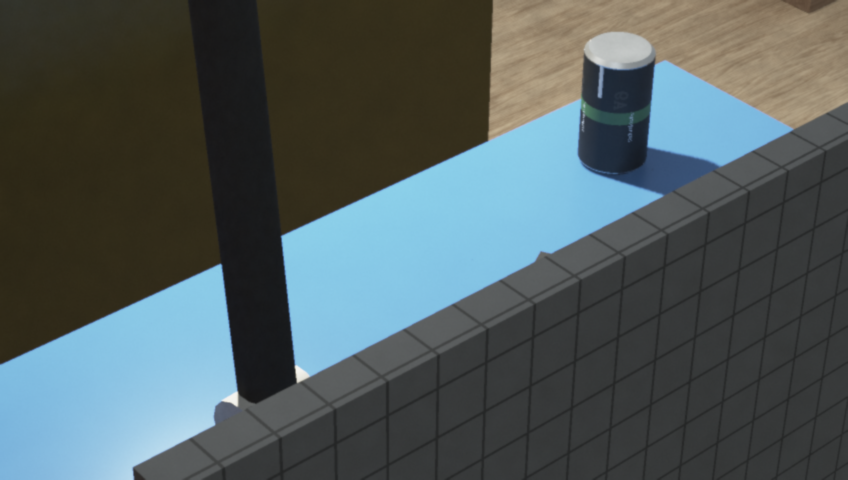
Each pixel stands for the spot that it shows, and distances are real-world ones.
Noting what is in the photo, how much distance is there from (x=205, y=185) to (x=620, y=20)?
6.624 feet

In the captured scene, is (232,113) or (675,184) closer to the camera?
(232,113)

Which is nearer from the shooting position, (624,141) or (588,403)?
(588,403)

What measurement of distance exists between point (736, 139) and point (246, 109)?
782mm

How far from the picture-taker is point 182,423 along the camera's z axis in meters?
1.569

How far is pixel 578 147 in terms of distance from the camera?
1.882 m

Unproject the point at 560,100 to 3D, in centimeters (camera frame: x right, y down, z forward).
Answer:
(25.6, -26.2, 371.0)

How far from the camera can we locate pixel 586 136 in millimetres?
1857

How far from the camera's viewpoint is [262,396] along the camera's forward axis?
54.22 inches

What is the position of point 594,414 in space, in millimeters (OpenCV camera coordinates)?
(70, 72, 810)

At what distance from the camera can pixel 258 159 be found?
1.284m

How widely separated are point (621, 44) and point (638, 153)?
10.7 centimetres

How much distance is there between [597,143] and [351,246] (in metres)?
0.260

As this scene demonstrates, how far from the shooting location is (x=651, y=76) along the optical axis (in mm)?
1822

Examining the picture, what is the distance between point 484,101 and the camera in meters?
2.325

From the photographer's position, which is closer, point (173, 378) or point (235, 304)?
point (235, 304)

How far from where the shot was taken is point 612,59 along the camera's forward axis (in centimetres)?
180.4
